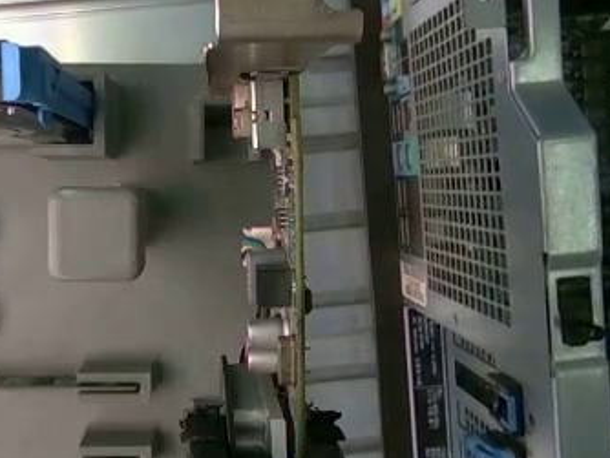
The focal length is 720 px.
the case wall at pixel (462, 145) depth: 26.4 cm
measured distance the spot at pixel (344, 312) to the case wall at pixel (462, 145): 13.7 cm
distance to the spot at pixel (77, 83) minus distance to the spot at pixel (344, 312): -10.0 cm
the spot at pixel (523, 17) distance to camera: 22.2 cm
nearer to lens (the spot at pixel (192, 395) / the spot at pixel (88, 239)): the spot at pixel (88, 239)
